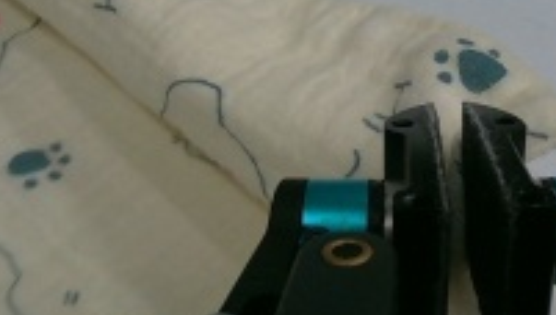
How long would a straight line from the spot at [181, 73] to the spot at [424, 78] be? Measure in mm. 52 millimetres.
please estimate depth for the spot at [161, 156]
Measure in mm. 183 millimetres.
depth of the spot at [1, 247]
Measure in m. 0.168 metres.
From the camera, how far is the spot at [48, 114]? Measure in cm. 19.4 centimetres.
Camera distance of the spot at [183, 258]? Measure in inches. 6.4 inches.
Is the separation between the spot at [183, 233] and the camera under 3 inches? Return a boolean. False
